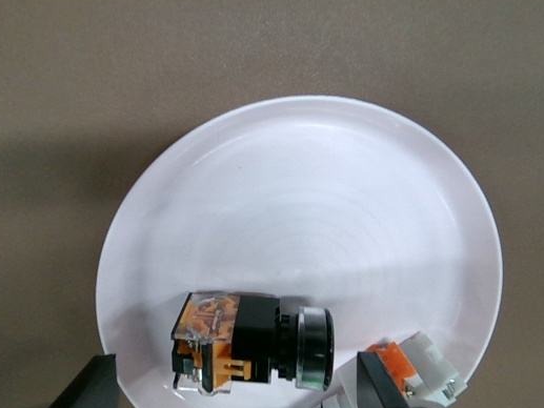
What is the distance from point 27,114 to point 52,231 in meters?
0.05

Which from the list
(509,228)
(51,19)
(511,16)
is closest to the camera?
(51,19)

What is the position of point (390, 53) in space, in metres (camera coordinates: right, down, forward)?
(0.052, -0.066, 0.181)

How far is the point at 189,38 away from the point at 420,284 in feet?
0.52

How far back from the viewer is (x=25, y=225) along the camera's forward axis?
17.9cm

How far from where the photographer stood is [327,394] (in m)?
0.20

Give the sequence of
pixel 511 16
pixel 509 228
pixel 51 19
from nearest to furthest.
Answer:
pixel 51 19 → pixel 511 16 → pixel 509 228

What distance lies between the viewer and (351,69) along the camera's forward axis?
0.592ft

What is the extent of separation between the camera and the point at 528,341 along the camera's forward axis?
0.22 m

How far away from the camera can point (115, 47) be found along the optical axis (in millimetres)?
167

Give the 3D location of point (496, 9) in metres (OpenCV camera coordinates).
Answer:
(0.099, -0.086, 0.182)

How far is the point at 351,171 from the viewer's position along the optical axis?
18.6cm

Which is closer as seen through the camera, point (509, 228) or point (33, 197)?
point (33, 197)

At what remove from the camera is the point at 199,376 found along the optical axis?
16.7cm

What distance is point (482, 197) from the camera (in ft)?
0.58

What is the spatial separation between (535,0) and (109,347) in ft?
0.80

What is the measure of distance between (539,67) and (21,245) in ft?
0.82

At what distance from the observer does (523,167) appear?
0.20 metres

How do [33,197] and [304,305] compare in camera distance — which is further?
[304,305]

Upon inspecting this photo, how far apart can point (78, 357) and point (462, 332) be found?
0.625 feet

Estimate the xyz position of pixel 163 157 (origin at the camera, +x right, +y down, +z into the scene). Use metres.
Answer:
(-0.043, -0.019, 0.162)

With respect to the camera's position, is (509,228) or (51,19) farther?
(509,228)

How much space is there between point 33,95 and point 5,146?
2.5cm
